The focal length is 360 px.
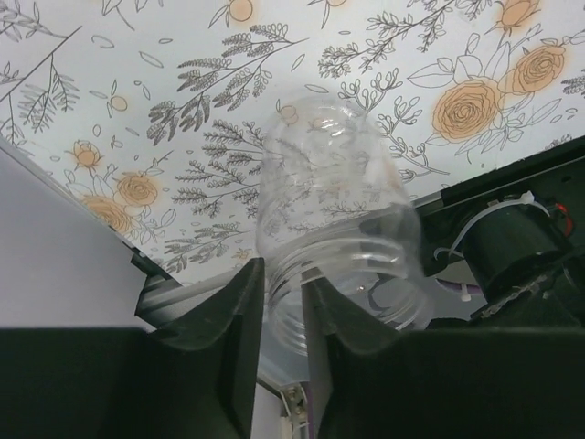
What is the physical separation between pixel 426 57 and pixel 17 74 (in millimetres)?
226

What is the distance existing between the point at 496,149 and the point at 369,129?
89 millimetres

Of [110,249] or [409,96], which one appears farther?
[110,249]

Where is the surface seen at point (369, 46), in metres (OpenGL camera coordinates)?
(0.045, 0.094, -0.190)

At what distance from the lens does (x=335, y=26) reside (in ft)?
0.60

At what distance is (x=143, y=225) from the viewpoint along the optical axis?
27.7cm

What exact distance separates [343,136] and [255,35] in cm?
7.4

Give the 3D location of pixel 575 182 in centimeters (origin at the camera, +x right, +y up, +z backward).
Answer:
(20.8, 2.9, -25.4)

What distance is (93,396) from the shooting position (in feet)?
0.10

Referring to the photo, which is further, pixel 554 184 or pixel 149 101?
pixel 554 184

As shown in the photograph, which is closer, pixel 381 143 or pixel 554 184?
pixel 381 143

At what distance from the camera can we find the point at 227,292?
10.4 centimetres

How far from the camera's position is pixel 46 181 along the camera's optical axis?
11.25 inches

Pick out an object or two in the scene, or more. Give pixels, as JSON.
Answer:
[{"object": "clear empty jar", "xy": [334, 192]}]

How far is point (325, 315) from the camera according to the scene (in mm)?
86

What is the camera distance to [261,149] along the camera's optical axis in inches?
9.16

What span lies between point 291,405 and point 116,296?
293 mm

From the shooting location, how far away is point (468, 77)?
0.20 meters
